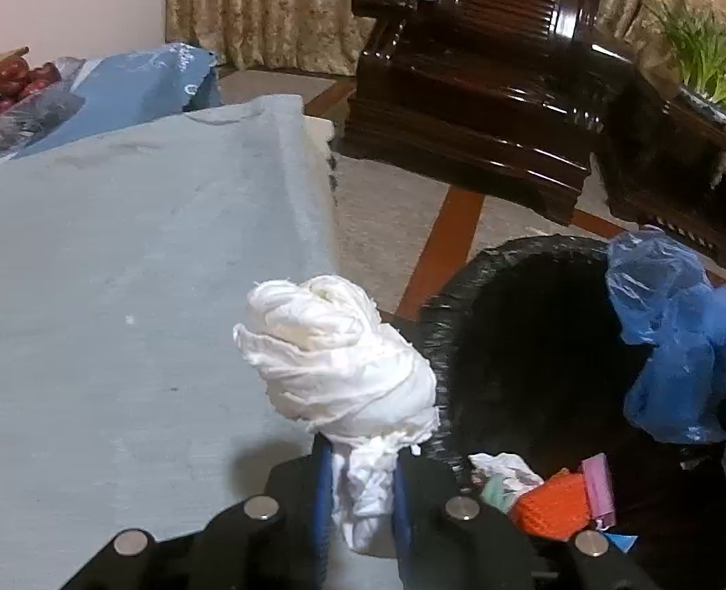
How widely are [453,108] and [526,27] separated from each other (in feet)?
2.152

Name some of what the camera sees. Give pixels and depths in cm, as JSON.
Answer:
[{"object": "crumpled white bag", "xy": [337, 356], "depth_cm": 10.0}, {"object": "black trash bin", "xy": [454, 301], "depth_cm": 28.7}, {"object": "dark wooden armchair", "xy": [495, 52], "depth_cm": 144.5}, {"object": "blue bag", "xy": [695, 342], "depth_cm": 13.6}, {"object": "blue-grey tablecloth", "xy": [95, 259], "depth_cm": 33.2}]

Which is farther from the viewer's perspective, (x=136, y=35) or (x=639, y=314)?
(x=136, y=35)

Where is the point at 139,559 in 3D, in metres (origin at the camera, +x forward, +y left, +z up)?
(0.053, 0.037, -0.043)

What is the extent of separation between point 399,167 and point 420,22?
22.12 inches

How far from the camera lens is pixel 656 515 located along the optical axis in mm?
316

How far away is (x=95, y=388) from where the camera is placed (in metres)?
0.250

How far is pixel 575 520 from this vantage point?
0.378m

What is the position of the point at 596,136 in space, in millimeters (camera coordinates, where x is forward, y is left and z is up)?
(1056, -685, 481)

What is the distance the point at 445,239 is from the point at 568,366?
0.790 m

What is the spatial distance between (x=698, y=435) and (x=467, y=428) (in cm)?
29.1

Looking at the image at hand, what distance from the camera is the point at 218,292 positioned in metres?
0.312

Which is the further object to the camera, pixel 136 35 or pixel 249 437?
pixel 136 35

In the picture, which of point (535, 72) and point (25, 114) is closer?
point (25, 114)

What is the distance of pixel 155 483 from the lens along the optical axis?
212 millimetres

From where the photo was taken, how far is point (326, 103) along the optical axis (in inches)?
69.21

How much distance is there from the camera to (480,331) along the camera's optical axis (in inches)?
12.38

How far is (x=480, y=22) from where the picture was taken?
1398 mm
